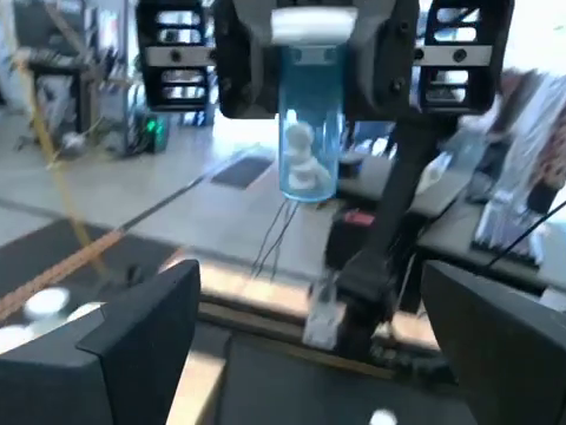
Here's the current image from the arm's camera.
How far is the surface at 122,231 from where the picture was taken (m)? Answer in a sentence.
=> The depth of the surface at 122,231 is 2.73 m.
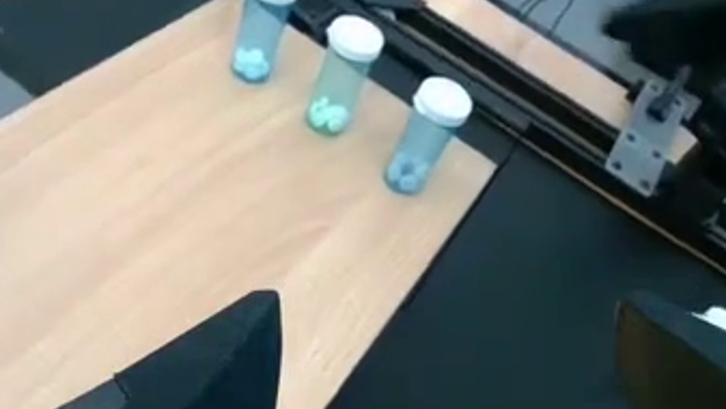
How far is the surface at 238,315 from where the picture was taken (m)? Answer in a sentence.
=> The depth of the surface at 238,315 is 0.10 m.
